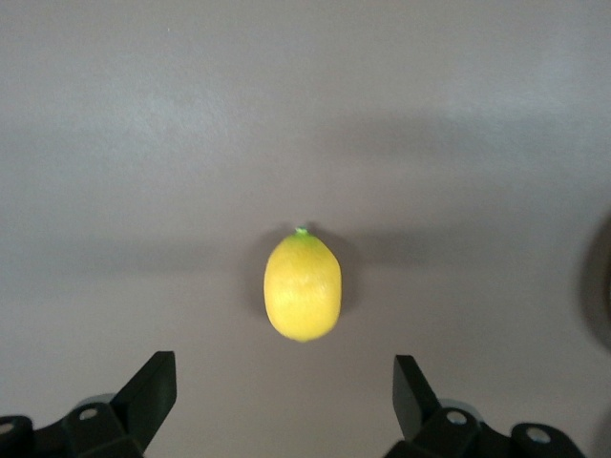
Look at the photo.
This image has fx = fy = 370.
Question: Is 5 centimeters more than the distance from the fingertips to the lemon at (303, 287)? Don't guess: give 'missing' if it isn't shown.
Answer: no

